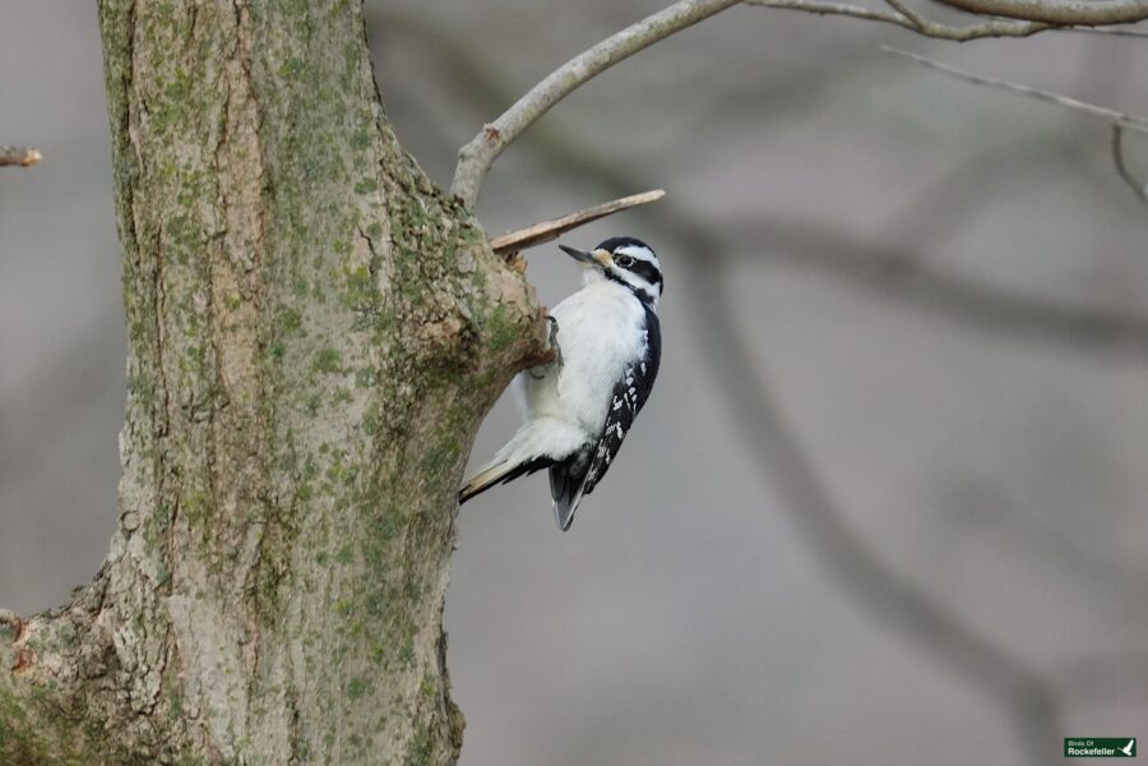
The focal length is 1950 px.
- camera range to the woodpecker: 1.192 m
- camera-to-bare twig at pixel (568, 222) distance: 0.948 m
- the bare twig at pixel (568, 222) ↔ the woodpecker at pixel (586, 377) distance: 0.255 m
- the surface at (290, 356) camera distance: 0.868 m
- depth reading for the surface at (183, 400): 0.866 m
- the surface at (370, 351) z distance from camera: 0.872 m
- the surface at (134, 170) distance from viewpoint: 0.865 m
